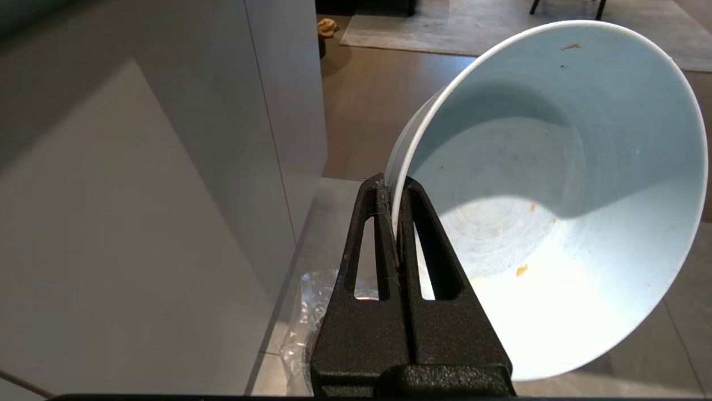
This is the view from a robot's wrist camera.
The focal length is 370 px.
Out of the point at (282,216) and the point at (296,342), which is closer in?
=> the point at (296,342)
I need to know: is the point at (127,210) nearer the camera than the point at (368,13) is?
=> yes
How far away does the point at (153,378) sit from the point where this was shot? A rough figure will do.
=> about 41 centimeters
